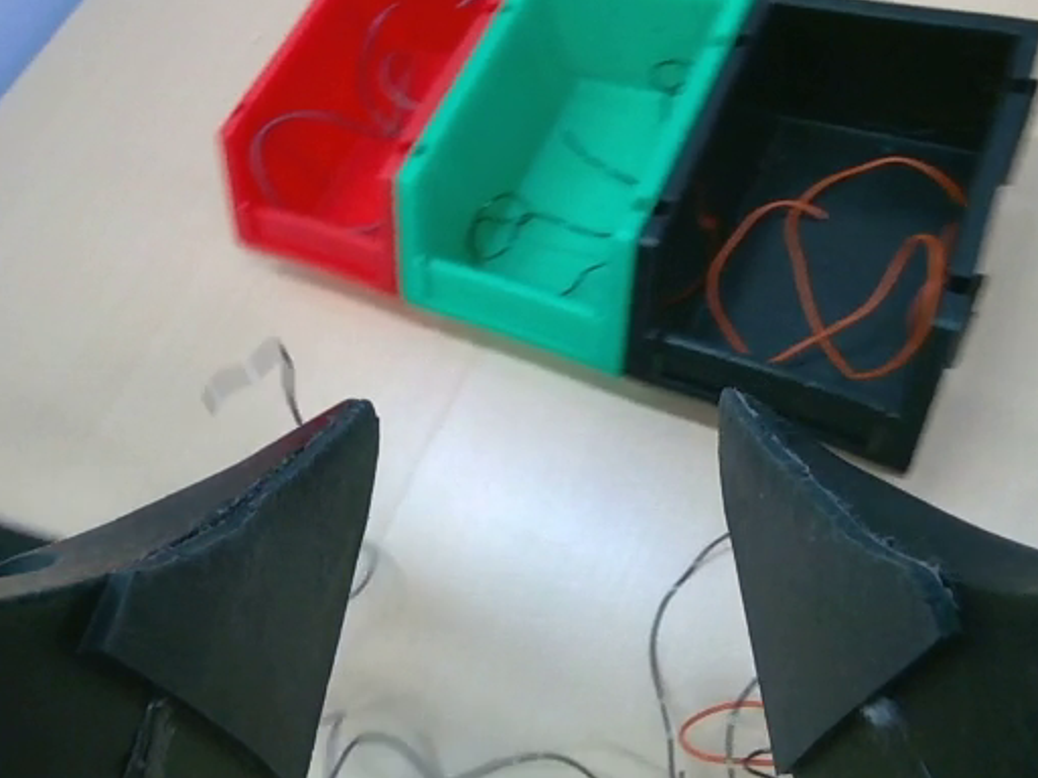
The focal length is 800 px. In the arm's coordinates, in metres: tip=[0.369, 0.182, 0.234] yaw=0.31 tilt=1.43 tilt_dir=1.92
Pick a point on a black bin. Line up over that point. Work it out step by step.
Black bin: pixel (834, 86)
Going straight down, the gripper lands at: (706, 618)
Offset right in the picture ≈ 0.088 m
Offset up in the picture ≈ 0.226 m
Picture right, in the arm's axes = (cos(yaw), sin(yaw)) = (cos(0.31), sin(0.31)) = (0.952, 0.305)
Picture up, in the arm's axes = (-sin(yaw), cos(yaw)) = (-0.305, 0.952)
Move = offset right × picture right + offset up × picture up = 0.088 × (0.952, 0.305) + 0.226 × (-0.305, 0.952) = (0.015, 0.242) m
Goal = tip + move = (0.369, 0.182) + (0.015, 0.242) = (0.384, 0.424) m
Length of the move = √(0.015² + 0.242²) = 0.242 m
Lined up before the move (within 0.02 m)? 0.242 ≥ 0.02, so no
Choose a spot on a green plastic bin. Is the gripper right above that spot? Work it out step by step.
Green plastic bin: pixel (532, 183)
Going straight down, the gripper lands at: (706, 618)
Offset right in the picture ≈ -0.071 m
Offset up in the picture ≈ 0.227 m
Picture right, in the arm's axes = (cos(yaw), sin(yaw)) = (cos(0.31), sin(0.31)) = (0.952, 0.305)
Picture up, in the arm's axes = (-sin(yaw), cos(yaw)) = (-0.305, 0.952)
Move = offset right × picture right + offset up × picture up = -0.071 × (0.952, 0.305) + 0.227 × (-0.305, 0.952) = (-0.137, 0.194) m
Goal = tip + move = (0.369, 0.182) + (-0.137, 0.194) = (0.232, 0.376) m
Length of the move = √((-0.137)² + 0.194²) = 0.237 m
Lined up (within 0.02 m)? 0.237 ≥ 0.02, so no
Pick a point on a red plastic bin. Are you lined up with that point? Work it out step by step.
Red plastic bin: pixel (341, 102)
Going straight down, the gripper lands at: (706, 618)
Offset right in the picture ≈ -0.179 m
Offset up in the picture ≈ 0.287 m
Picture right, in the arm's axes = (cos(yaw), sin(yaw)) = (cos(0.31), sin(0.31)) = (0.952, 0.305)
Picture up, in the arm's axes = (-sin(yaw), cos(yaw)) = (-0.305, 0.952)
Move = offset right × picture right + offset up × picture up = -0.179 × (0.952, 0.305) + 0.287 × (-0.305, 0.952) = (-0.258, 0.219) m
Goal = tip + move = (0.369, 0.182) + (-0.258, 0.219) = (0.111, 0.401) m
Length of the move = √((-0.258)² + 0.219²) = 0.338 m
Lined up (within 0.02 m)? 0.338 ≥ 0.02, so no
